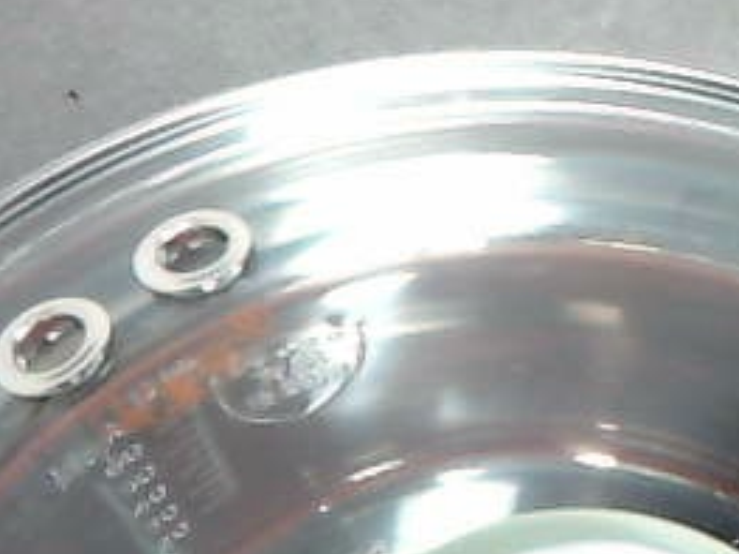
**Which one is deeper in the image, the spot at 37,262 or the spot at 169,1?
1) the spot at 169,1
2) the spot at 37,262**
1) the spot at 169,1

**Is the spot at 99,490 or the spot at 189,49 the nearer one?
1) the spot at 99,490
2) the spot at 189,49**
1) the spot at 99,490

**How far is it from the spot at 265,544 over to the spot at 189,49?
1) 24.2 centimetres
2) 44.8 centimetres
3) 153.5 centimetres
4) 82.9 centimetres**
1) 24.2 centimetres

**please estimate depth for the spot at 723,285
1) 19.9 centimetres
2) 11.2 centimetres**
1) 19.9 centimetres

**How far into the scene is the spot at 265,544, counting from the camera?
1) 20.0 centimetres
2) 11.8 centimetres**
1) 20.0 centimetres

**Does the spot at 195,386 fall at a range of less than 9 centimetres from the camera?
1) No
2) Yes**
1) No

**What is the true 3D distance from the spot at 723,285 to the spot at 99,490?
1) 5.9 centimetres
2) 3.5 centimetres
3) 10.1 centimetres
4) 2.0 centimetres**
3) 10.1 centimetres

